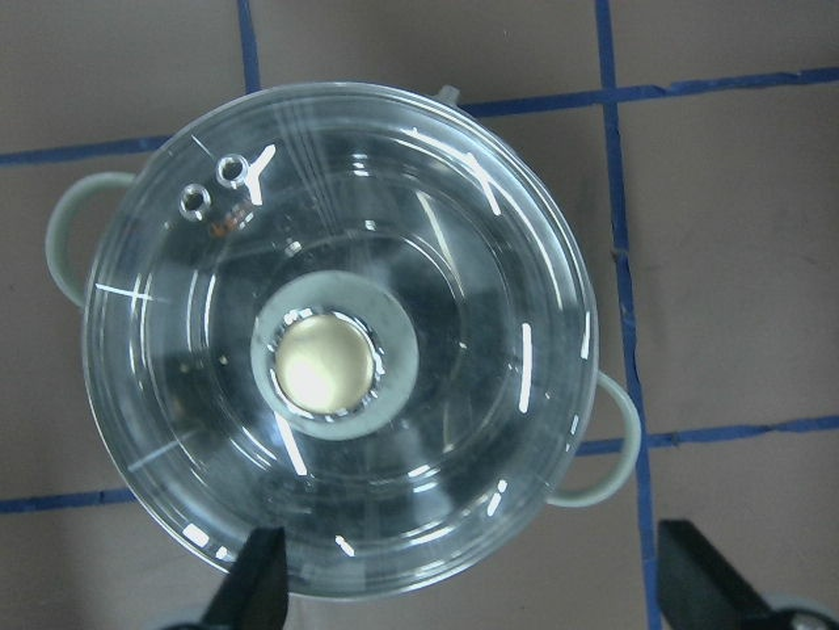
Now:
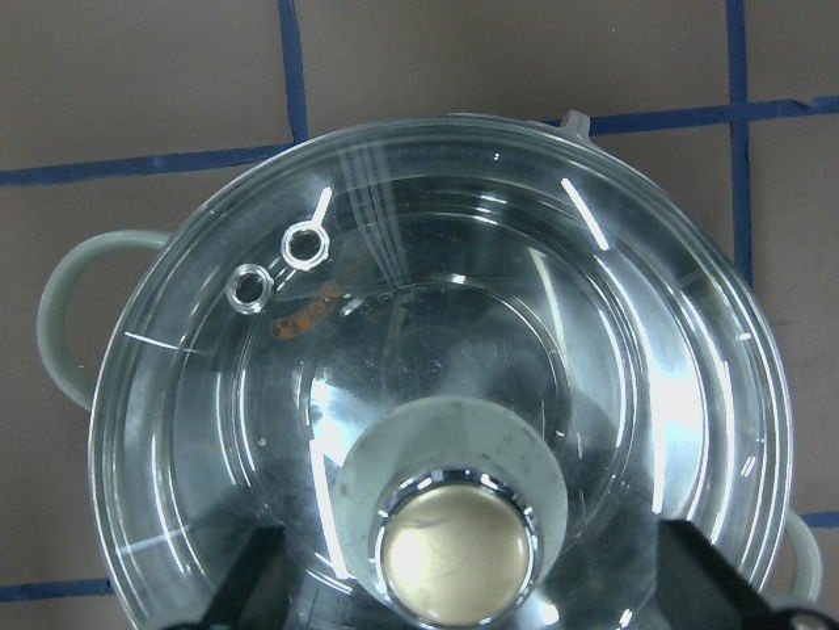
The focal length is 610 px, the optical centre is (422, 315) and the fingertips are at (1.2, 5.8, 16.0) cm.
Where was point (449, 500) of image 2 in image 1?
[319, 324]
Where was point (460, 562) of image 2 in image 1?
[326, 366]
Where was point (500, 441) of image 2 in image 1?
[367, 302]
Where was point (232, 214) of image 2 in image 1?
[185, 154]
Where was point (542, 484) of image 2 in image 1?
[398, 334]
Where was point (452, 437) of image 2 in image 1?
[331, 295]
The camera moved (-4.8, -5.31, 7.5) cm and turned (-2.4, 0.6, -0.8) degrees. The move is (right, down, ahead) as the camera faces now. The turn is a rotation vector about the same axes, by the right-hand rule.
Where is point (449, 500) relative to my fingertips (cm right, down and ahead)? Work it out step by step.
Match in image 1: (319, 324)
Lens distortion: small
Without the rotation = (319, 324) rotated by (2.4, -0.6, 0.8) degrees = (312, 297)
Disparity in y = 297 - 500 = -203 px
Pixels from centre = 297 - 315 = -18 px
Depth = (focal length × move down - pixels from centre × move ahead) / disparity = (610 × (-5.31) - (-18) × 7.5) / (-203) = (-3239.1 - (-135)) / (-203) = -3104.1 / (-203) = 15.3 cm
Right of the camera = (x - centre x) × depth / focal length = (449 - 422) × 15.3 / 610 = 0.7 cm
Down from the camera = (y - centre y) × depth / focal length = (500 - 315) × 15.3 / 610 = 4.6 cm
Offset = (right, down, depth) - fingertips = (0.7, 4.6, 15.3) - (1.2, 5.8, 16.0) = (-0.5, -1.2, -0.7) cm
Between the fingers? maybe
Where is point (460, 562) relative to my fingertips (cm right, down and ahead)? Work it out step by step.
Match in image 1: (326, 366)
Lens distortion: small
Without the rotation = (326, 366) rotated by (2.4, -0.6, 0.8) degrees = (319, 339)
Disparity in y = 339 - 562 = -223 px
Pixels from centre = 339 - 315 = 24 px
Depth = (focal length × move down - pixels from centre × move ahead) / disparity = (610 × (-5.31) - 24 × 7.5) / (-223) = (-3239.1 - 180) / (-223) = -3419.1 / (-223) = 15.3 cm
Right of the camera = (x - centre x) × depth / focal length = (460 - 422) × 15.3 / 610 = 1.0 cm
Down from the camera = (y - centre y) × depth / focal length = (562 - 315) × 15.3 / 610 = 6.2 cm
Offset = (right, down, depth) - fingertips = (1.0, 6.2, 15.3) - (1.2, 5.8, 16.0) = (-0.2, 0.4, -0.7) cm
Between the fingers? yes
